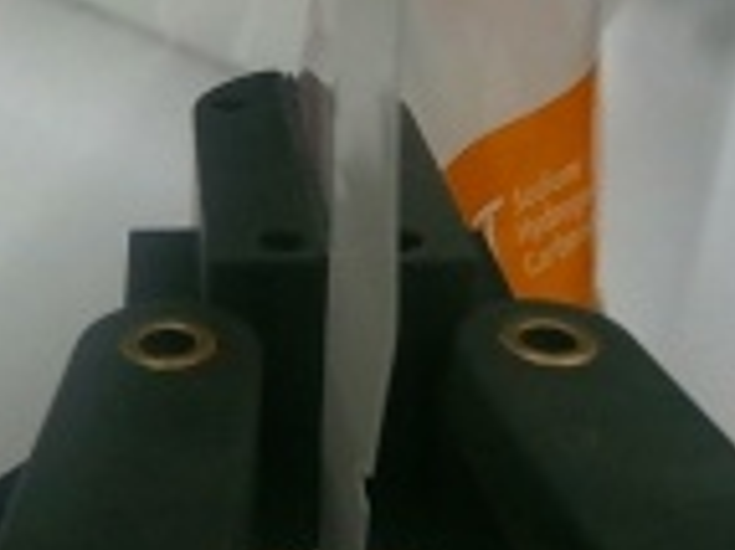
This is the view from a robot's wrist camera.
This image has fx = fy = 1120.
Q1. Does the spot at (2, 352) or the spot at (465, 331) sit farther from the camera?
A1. spot at (2, 352)

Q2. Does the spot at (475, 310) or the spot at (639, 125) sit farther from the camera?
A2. spot at (639, 125)

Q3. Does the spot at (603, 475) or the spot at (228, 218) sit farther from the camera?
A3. spot at (228, 218)

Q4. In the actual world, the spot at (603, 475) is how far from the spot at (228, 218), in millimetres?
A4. 37

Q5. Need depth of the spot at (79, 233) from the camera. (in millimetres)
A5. 274

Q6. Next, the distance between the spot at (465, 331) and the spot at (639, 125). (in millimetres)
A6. 297

